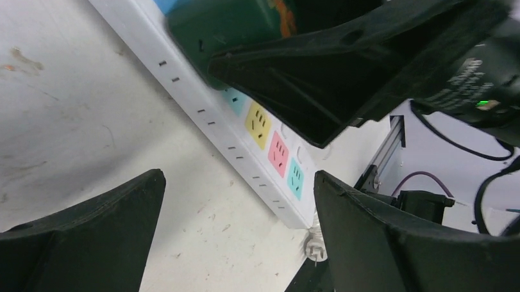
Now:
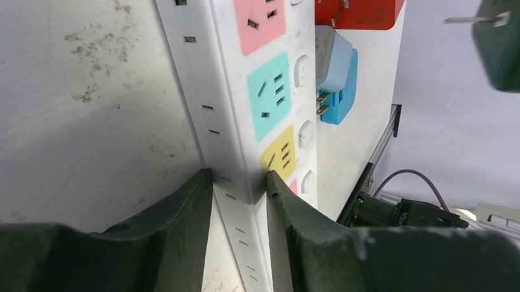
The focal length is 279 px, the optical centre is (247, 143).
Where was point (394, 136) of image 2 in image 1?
[403, 146]
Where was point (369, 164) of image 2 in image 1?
[372, 166]
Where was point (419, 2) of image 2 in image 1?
hidden
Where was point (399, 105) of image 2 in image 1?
[402, 116]
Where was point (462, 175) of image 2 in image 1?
[478, 179]
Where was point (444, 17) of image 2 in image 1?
hidden
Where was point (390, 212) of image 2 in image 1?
[390, 204]
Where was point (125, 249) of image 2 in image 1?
on the gripper
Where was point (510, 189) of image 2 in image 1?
out of view
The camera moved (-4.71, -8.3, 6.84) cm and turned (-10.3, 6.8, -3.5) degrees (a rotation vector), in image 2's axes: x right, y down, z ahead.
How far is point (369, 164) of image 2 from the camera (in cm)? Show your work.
In image 1: (372, 166)
Lens distortion: small
Corrected for the turn = (372, 166) rotated by (10.3, -6.8, 3.5) degrees = (334, 122)
Disparity in y = 122 - 164 = -42 px
Pixels from centre = 122 - 143 = -21 px
Depth = (focal length * move down - pixels from centre * move ahead) / disparity = (279 * (-8.3) - (-21) * 6.84) / (-42) = (-2315.7 - (-143.64)) / (-42) = -2172.06 / (-42) = 51.7 cm
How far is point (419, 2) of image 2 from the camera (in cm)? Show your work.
In image 1: hidden, so can't triangulate
Estimated depth ~ 51.2 cm
